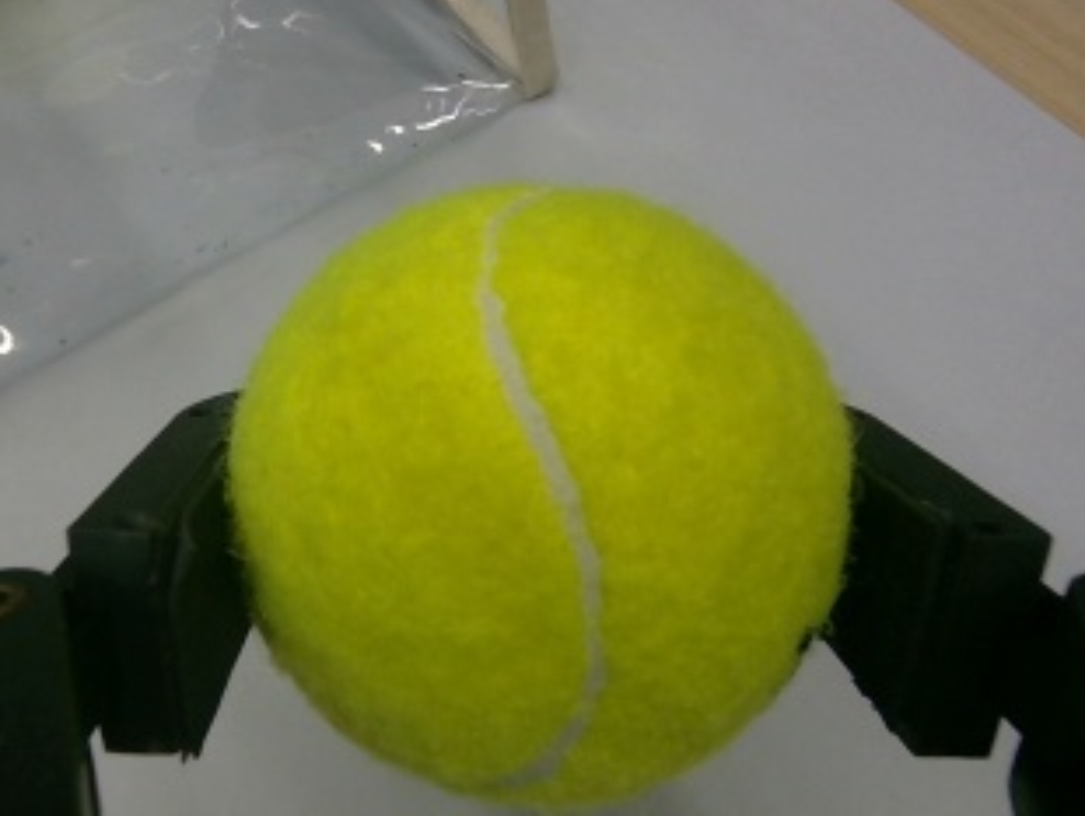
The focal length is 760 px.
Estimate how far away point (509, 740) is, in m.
0.07
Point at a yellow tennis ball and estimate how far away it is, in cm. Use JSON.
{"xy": [540, 453], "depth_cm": 6.2}
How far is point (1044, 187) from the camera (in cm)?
19.8
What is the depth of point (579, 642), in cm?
6.4
